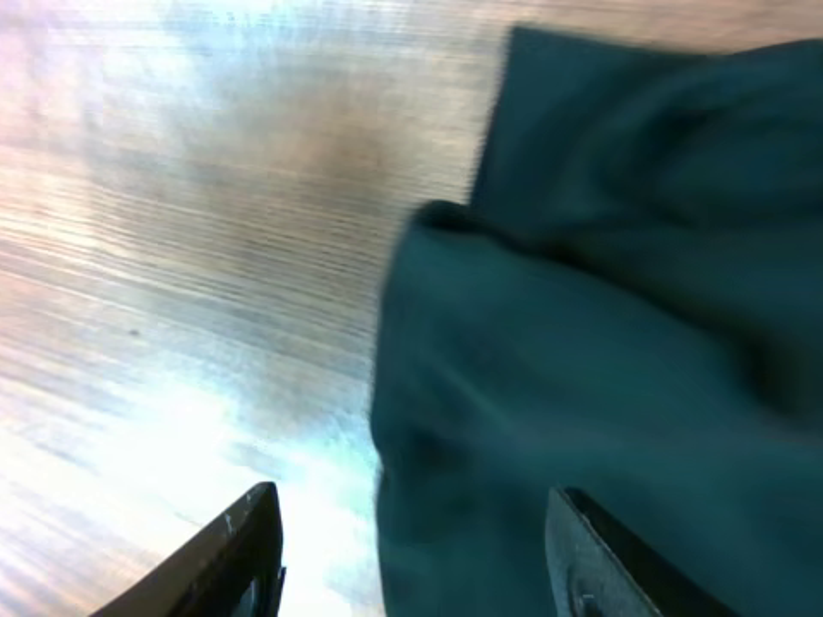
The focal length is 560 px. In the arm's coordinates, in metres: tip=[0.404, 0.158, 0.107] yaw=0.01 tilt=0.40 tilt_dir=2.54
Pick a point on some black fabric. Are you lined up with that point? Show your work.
Black fabric: at (681, 324)
Where the gripper would land: (527, 351)
Error right in the picture: about 0.048 m
Error up in the picture: about 0.014 m
Picture right, in the arm's axes = (cos(yaw), sin(yaw)) = (cos(0.01), sin(0.01)) = (1.000, 0.010)
Picture up, in the arm's axes = (-sin(yaw), cos(yaw)) = (-0.010, 1.000)
Move = error right * picture right + error up * picture up = 0.048 * (1.000, 0.010) + 0.014 * (-0.010, 1.000) = (0.048, 0.014) m
Goal = tip + move = (0.404, 0.158) + (0.048, 0.014) = (0.452, 0.172) m
Length of the move = sqrt(0.048^2 + 0.014^2) = 0.050 m
Lined up (within 0.02 m)? 0.050 >= 0.02, so no
